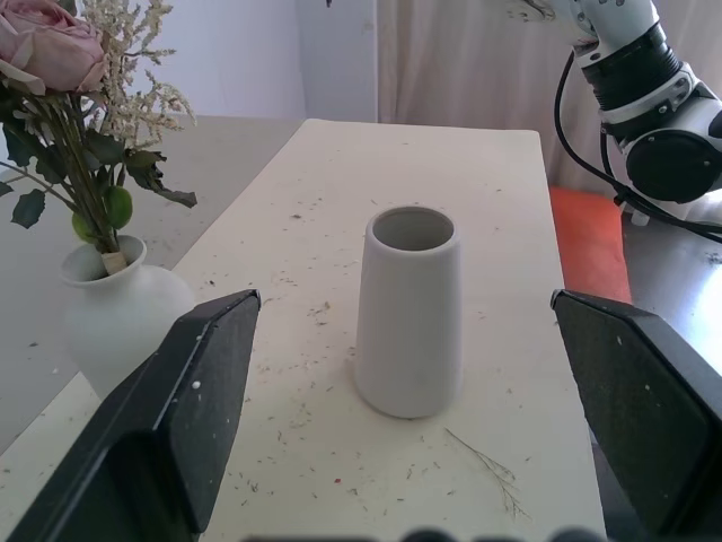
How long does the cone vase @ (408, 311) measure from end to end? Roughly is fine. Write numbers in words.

six inches

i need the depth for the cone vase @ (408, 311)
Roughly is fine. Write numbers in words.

ten inches

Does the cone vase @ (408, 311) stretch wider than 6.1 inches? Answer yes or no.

no

